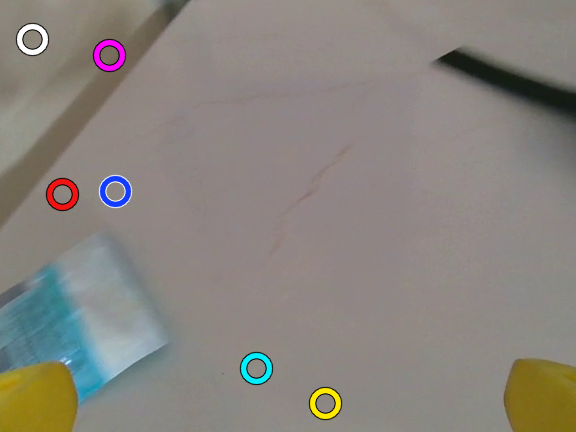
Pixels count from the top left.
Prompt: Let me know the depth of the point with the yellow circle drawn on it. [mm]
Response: The depth is 172 mm.

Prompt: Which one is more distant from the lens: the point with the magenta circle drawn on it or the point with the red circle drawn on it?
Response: That's the point with the magenta circle drawn on it.

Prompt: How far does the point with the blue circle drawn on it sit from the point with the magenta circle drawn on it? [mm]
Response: I'd say 193 mm.

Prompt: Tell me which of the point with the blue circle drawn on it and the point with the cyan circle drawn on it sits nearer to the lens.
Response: Looks like the point with the cyan circle drawn on it.

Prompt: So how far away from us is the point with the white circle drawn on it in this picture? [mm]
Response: The depth is 328 mm.

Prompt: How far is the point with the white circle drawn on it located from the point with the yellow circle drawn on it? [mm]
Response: About 338 mm.

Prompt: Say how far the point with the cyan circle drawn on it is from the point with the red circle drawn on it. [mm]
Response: Just about 187 mm.

